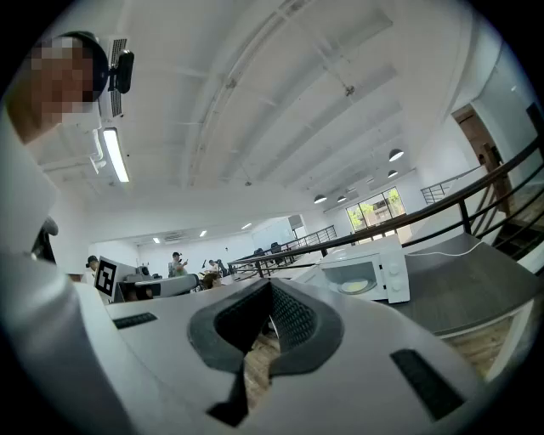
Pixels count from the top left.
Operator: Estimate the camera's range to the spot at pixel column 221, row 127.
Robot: 245.6 centimetres
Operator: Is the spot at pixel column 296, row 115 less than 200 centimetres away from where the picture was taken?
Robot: no
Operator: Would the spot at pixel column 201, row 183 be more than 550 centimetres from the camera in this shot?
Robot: no
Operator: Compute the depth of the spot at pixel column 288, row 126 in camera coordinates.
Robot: 307.5 centimetres
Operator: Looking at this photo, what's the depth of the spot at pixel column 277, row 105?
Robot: 231.7 centimetres
